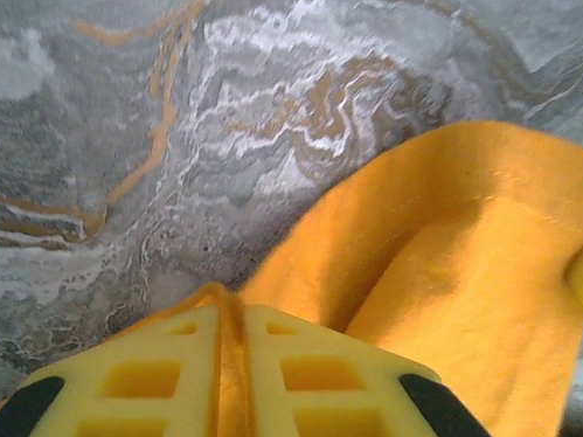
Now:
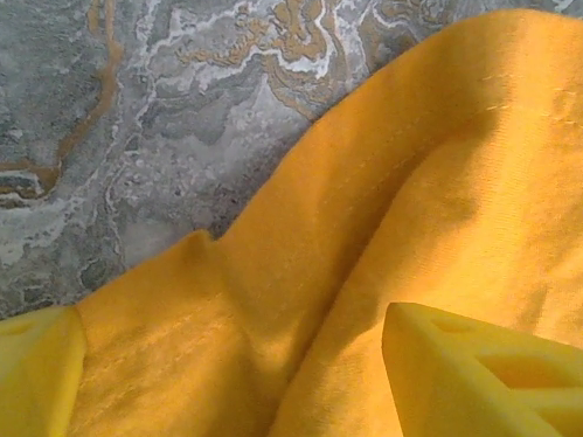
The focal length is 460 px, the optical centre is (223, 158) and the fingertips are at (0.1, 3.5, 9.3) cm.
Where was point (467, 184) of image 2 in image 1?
[451, 261]
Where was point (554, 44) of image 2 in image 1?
[530, 152]
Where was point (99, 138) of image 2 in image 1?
[144, 191]
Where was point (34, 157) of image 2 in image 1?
[83, 203]
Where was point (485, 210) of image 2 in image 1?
[464, 286]
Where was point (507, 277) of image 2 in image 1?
[477, 350]
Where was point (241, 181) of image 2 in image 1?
[260, 242]
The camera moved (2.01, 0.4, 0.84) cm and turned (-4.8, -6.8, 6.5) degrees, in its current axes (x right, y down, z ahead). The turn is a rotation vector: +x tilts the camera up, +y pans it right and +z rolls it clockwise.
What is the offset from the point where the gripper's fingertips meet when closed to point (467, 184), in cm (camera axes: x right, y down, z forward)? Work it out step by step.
Match in image 1: (451, 261)
Lens distortion: small
Corrected for the turn = (451, 261) rotated by (4.8, 6.8, -6.5) degrees = (529, 196)
Disparity in x = 529 - 467 = 62 px
Pixels from centre = 529 - 223 = 306 px
Depth = (focal length * move right - pixels from centre * move ahead) / disparity = (460 * 2.01 - 306 * 0.84) / 62 = (924.6 - 257.04) / 62 = 667.56 / 62 = 10.8 cm
Right of the camera = (x - centre x) * depth / focal length = (467 - 223) * 10.8 / 460 = 5.7 cm
Down from the camera = (y - centre y) * depth / focal length = (184 - 158) * 10.8 / 460 = 0.6 cm
Offset = (right, down, depth) - fingertips = (5.7, 0.6, 10.8) - (0.1, 3.5, 9.3) = (5.6, -2.9, 1.5) cm
Between the fingers? no
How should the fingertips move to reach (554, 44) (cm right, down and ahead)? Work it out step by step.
Match in image 1: (530, 152)
Lens distortion: small
Corrected for the turn = (530, 152) rotated by (4.8, 6.8, -6.5) degrees = (614, 69)
Disparity in x = 614 - 554 = 60 px
Pixels from centre = 614 - 223 = 391 px
Depth = (focal length * move right - pixels from centre * move ahead) / disparity = (460 * 2.01 - 391 * 0.84) / 60 = (924.6 - 328.44) / 60 = 596.16 / 60 = 9.9 cm
Right of the camera = (x - centre x) * depth / focal length = (554 - 223) * 9.9 / 460 = 7.1 cm
Down from the camera = (y - centre y) * depth / focal length = (44 - 158) * 9.9 / 460 = -2.5 cm
Offset = (right, down, depth) - fingertips = (7.1, -2.5, 9.9) - (0.1, 3.5, 9.3) = (7.0, -6.0, 0.6) cm
Between the fingers? no
